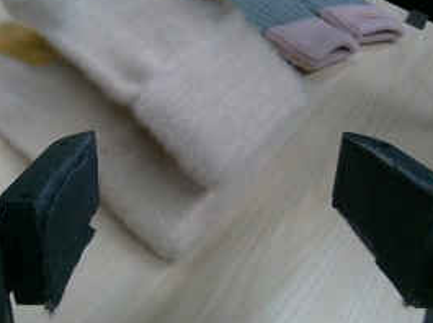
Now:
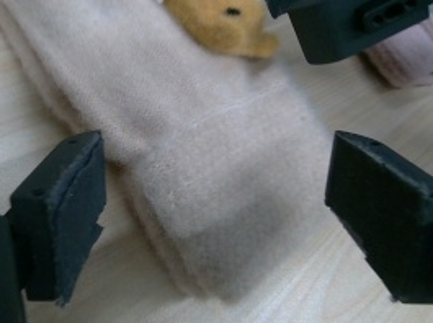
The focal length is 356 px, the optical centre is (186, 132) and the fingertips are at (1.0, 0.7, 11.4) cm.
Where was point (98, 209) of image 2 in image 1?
[91, 211]
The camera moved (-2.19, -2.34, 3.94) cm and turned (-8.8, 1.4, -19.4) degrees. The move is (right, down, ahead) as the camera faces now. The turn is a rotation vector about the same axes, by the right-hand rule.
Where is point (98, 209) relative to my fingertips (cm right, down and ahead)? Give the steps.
In image 1: (91, 211)
Lens distortion: small
Without the rotation = (91, 211) rotated by (8.8, -1.4, 19.4) degrees = (72, 120)
Parallax in y = 120 - 209 = -89 px
Pixels from centre = 120 - 132 = -12 px
Depth = (focal length × move down - pixels from centre × move ahead) / parallax = (356 × (-2.34) - (-12) × 3.94) / (-89) = (-833.04 - (-47.28)) / (-89) = -785.76 / (-89) = 8.8 cm
Right of the camera = (x - centre x) × depth / focal length = (98 - 186) × 8.8 / 356 = -2.2 cm
Down from the camera = (y - centre y) × depth / focal length = (209 - 132) × 8.8 / 356 = 1.9 cm
From the fingertips = (right, down, depth) - fingertips = (-2.2, 1.9, 8.8) - (1.0, 0.7, 11.4) = (-3.2, 1.2, -2.6) cm
Is that point where the fingertips would close? maybe
